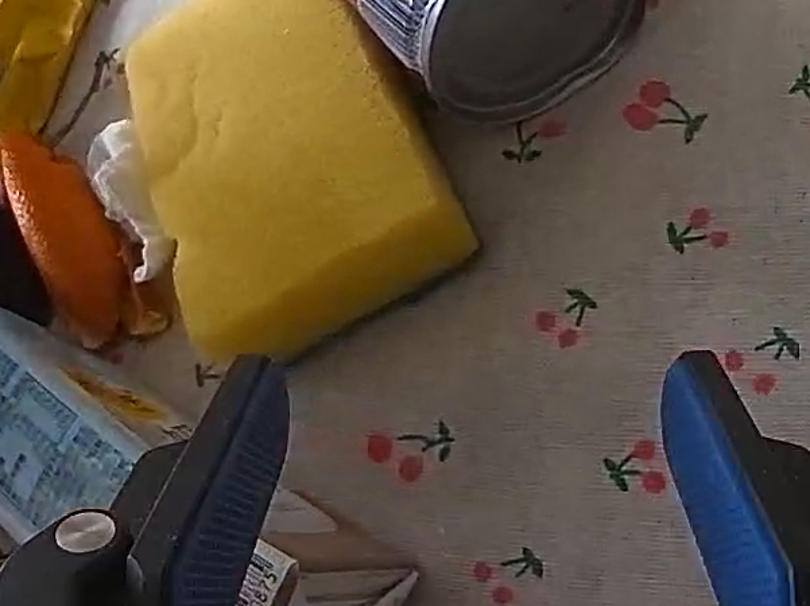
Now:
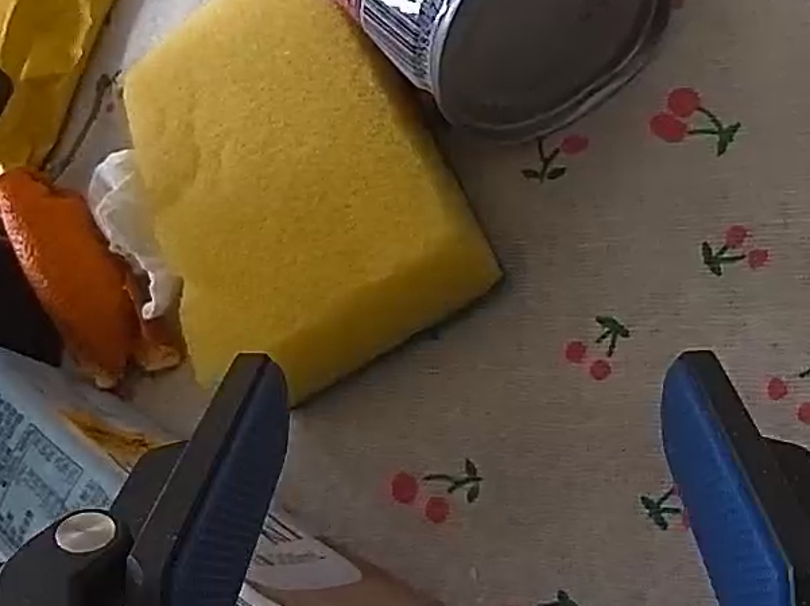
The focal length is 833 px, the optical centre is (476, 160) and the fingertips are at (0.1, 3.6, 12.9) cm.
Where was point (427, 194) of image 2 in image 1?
[413, 170]
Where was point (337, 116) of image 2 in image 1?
[331, 93]
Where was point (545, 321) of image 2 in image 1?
[518, 291]
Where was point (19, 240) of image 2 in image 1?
[18, 201]
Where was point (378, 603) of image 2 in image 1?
[352, 552]
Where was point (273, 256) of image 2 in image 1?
[263, 223]
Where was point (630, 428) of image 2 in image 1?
[594, 394]
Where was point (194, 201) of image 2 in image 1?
[190, 169]
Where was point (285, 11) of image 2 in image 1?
out of view
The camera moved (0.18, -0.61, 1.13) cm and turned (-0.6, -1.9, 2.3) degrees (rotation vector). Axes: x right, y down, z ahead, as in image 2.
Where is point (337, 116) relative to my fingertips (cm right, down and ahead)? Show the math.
Match in image 1: (331, 93)
Lens distortion: small
Without the rotation = (331, 93) rotated by (0.6, 1.9, -2.3) degrees = (356, 90)
Parallax in y = 90 - 116 = -26 px
Pixels from centre = 90 - 160 = -70 px
Depth = (focal length * move down - pixels from centre * move ahead) / parallax = (833 * (-0.61) - (-70) * 1.13) / (-26) = (-508.13 - (-79.1)) / (-26) = -429.03 / (-26) = 16.5 cm
Right of the camera = (x - centre x) * depth / focal length = (337 - 476) * 16.5 / 833 = -2.8 cm
Down from the camera = (y - centre y) * depth / focal length = (116 - 160) * 16.5 / 833 = -0.9 cm
Offset = (right, down, depth) - fingertips = (-2.8, -0.9, 16.5) - (0.1, 3.6, 12.9) = (-2.9, -4.5, 3.6) cm
Between the fingers? no
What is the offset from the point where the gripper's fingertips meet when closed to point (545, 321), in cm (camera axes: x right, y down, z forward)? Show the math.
Match in image 1: (518, 291)
Lens distortion: small
Without the rotation = (518, 291) rotated by (0.6, 1.9, -2.3) degrees = (551, 280)
Parallax in y = 280 - 321 = -41 px
Pixels from centre = 280 - 160 = 120 px
Depth = (focal length * move down - pixels from centre * move ahead) / parallax = (833 * (-0.61) - 120 * 1.13) / (-41) = (-508.13 - 135.6) / (-41) = -643.73 / (-41) = 15.7 cm
Right of the camera = (x - centre x) * depth / focal length = (545 - 476) * 15.7 / 833 = 1.3 cm
Down from the camera = (y - centre y) * depth / focal length = (321 - 160) * 15.7 / 833 = 3.0 cm
Offset = (right, down, depth) - fingertips = (1.3, 3.0, 15.7) - (0.1, 3.6, 12.9) = (1.2, -0.6, 2.8) cm
Between the fingers? no
